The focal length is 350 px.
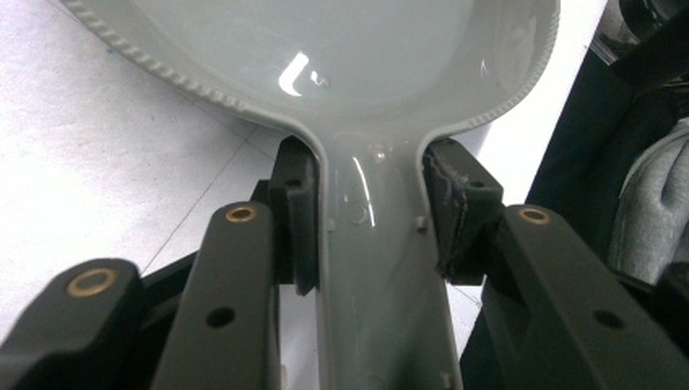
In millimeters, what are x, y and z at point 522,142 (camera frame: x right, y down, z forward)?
(80, -24, 159)

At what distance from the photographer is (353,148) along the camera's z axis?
0.304ft

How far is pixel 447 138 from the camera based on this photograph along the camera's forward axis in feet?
0.321

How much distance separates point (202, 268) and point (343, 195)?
0.038 m

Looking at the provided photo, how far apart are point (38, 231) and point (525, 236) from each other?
123 millimetres

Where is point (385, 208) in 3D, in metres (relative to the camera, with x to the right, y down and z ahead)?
(0.010, 0.003, 0.086)

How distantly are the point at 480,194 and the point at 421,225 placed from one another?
17 millimetres

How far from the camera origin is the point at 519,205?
8.0 centimetres

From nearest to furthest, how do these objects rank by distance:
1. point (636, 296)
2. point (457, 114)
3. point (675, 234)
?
point (636, 296), point (457, 114), point (675, 234)

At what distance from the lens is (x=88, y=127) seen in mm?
105

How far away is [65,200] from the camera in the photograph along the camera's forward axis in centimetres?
9.9

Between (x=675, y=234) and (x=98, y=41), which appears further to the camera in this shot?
(x=675, y=234)

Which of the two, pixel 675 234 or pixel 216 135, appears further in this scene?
pixel 675 234

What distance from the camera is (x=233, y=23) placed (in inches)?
4.45

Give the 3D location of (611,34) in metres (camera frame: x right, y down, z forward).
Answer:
(0.753, -0.453, 0.986)

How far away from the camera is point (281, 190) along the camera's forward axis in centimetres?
7.6

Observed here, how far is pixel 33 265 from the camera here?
9.4 cm

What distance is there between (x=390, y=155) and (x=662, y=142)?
32.0 cm

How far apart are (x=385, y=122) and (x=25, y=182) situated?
0.103 m

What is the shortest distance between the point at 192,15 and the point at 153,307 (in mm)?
87

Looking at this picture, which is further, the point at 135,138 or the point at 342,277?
the point at 135,138

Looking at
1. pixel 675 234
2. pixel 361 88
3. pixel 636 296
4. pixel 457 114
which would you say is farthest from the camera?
pixel 675 234

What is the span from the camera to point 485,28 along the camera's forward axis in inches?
5.06
